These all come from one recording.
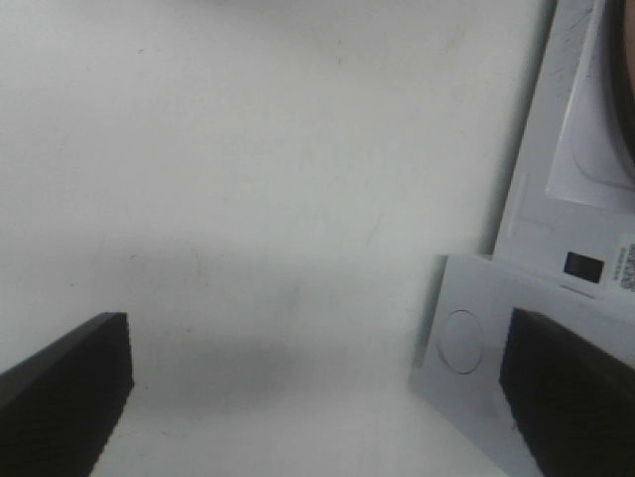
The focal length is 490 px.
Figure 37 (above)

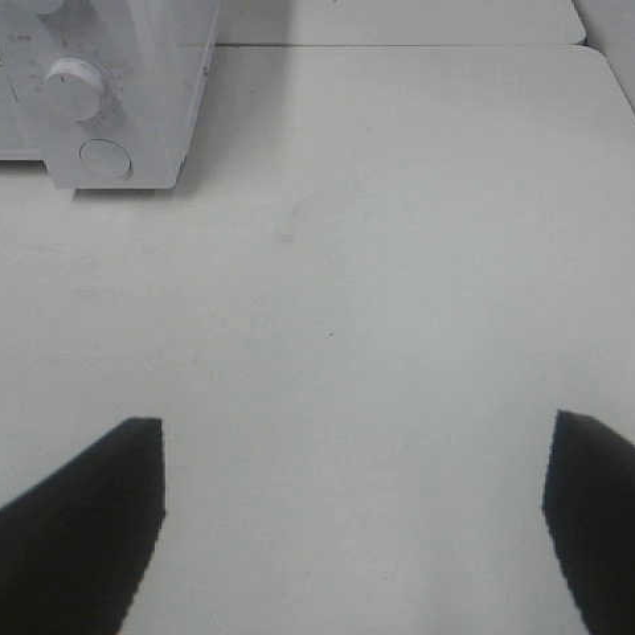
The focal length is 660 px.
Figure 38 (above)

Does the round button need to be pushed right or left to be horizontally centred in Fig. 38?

right

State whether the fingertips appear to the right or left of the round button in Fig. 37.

left

